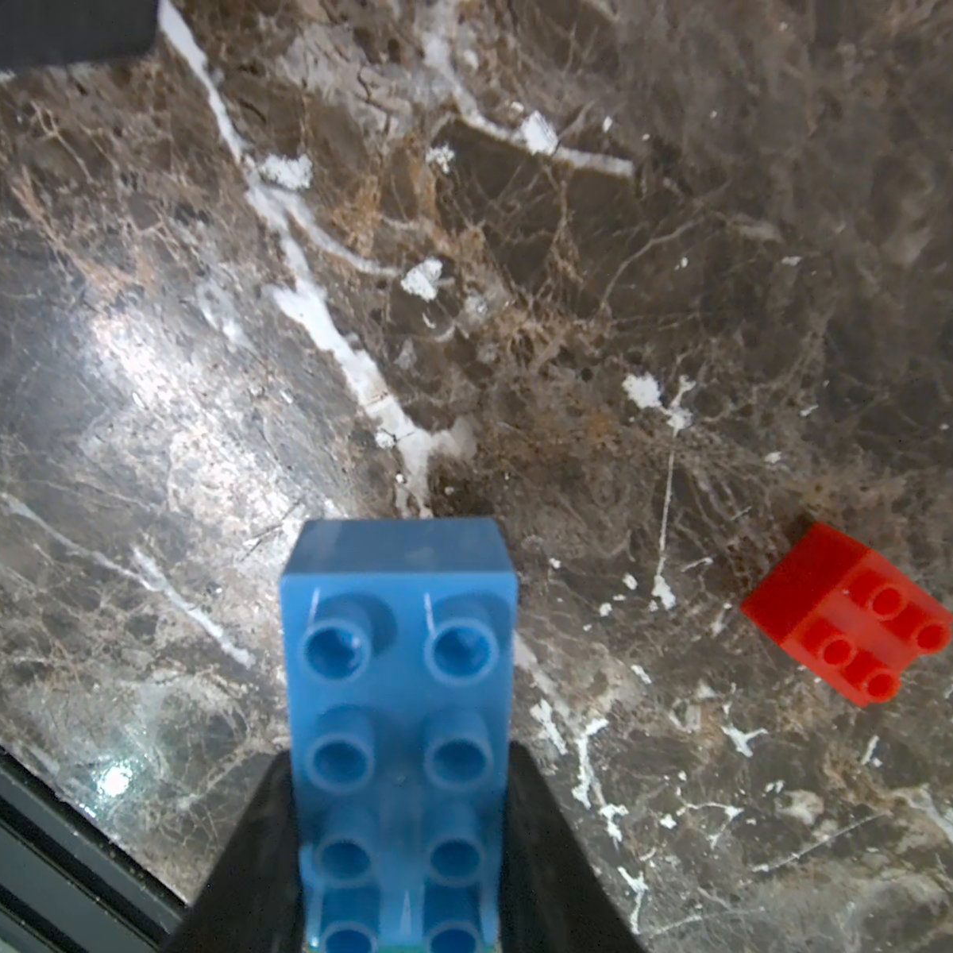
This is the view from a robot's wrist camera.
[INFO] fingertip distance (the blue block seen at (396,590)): 4.4cm.
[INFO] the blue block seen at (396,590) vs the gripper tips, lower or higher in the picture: Higher.
